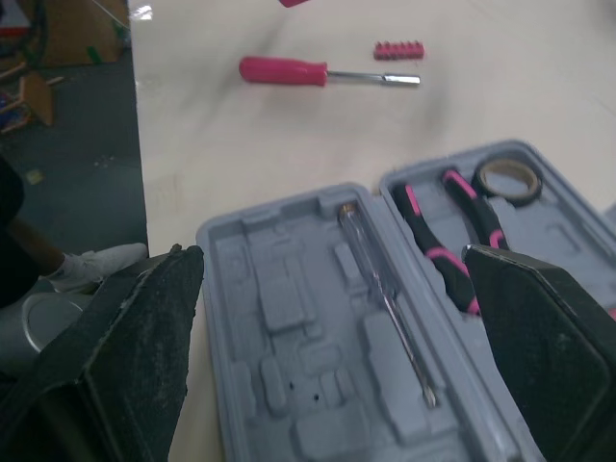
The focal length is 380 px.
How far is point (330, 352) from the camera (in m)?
0.20
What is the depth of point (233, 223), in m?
0.25
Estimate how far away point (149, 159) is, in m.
0.32
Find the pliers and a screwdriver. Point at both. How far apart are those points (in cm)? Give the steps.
Pliers: at (472, 202), depth ≈ 24.6 cm
Screwdriver: at (283, 71), depth ≈ 35.3 cm
Offset across the image ≈ 18.4 cm
Depth offset = 35.3 − 24.6 = 10.7 cm
Distance = √(offset across the image² + depth offset²) = √(18.4² + 10.7²) = 21.3 cm
